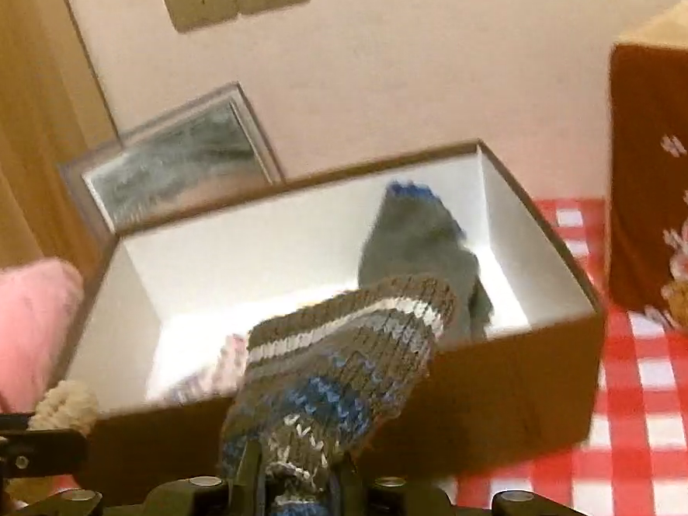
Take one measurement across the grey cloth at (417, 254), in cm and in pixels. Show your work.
True span: about 12.6 cm
Endpoints: (374, 224), (491, 306)
Apparent span = sqrt((491 - 374)^2 + (306 - 224)^2) = 143 px
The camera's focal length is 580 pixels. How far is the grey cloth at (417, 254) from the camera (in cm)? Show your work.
Distance from the camera = focal length * true span / apparent span = 580 * 12.6 / 143 = 51.1 cm
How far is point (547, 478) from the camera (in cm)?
34.2
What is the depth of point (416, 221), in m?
0.491
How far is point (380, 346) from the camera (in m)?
0.142
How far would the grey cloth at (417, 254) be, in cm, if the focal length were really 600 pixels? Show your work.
Distance from the camera = focal length * true span / apparent span = 600 * 12.6 / 143 = 52.9 cm
